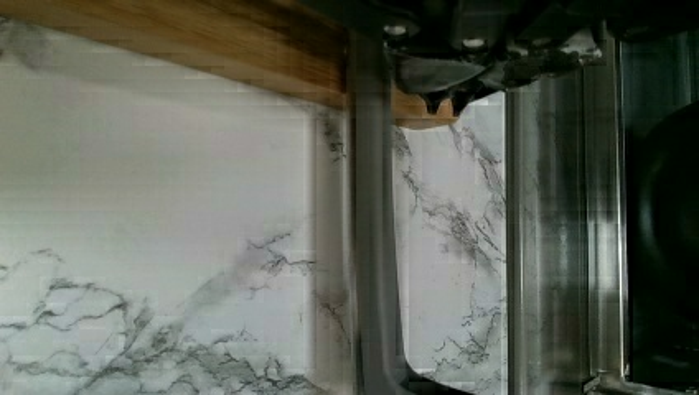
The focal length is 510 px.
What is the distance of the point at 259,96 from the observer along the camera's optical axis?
7.74 inches

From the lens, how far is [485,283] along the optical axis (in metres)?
0.295

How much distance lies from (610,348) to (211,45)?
27.5cm

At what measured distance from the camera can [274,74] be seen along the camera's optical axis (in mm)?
182

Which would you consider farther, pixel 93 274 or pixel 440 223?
pixel 440 223

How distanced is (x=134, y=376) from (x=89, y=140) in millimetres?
75

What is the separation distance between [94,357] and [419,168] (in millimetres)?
166

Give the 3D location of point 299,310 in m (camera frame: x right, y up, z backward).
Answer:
(-0.023, -0.047, -0.205)

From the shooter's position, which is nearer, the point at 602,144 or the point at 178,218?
the point at 178,218

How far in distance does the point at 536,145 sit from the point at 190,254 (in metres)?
0.239

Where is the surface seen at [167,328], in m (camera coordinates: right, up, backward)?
(-0.063, -0.045, -0.168)

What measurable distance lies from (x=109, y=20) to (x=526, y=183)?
259 millimetres

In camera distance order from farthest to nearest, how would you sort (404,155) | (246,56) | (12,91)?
(404,155)
(246,56)
(12,91)

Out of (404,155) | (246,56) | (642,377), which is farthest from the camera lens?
(642,377)

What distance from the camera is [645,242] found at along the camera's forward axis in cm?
32.6

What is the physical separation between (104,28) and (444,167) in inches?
7.01

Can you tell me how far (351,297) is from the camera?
22.4cm

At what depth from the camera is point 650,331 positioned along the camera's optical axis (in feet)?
1.138

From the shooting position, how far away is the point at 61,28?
148mm

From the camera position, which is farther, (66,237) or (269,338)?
(269,338)

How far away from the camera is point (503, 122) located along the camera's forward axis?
0.317 meters

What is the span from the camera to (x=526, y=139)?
12.98 inches

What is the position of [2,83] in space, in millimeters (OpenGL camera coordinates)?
(-98, 30, -140)
